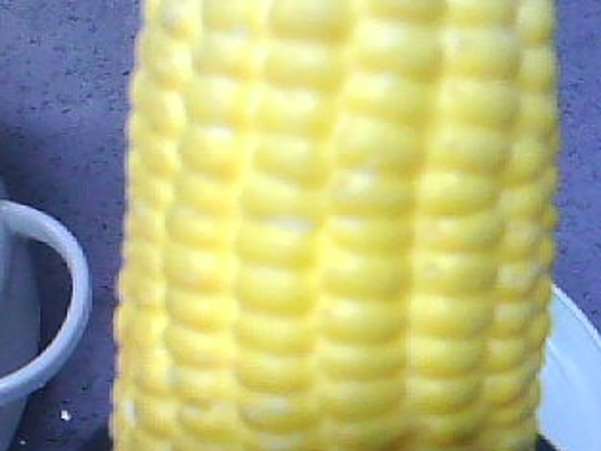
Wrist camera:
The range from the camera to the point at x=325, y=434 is 8.5 cm.
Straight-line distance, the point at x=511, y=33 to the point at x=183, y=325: 3.9 cm.
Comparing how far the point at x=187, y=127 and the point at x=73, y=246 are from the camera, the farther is the point at x=73, y=246.
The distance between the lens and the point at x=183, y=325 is 8.9 cm.
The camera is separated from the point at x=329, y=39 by 8.0 cm.
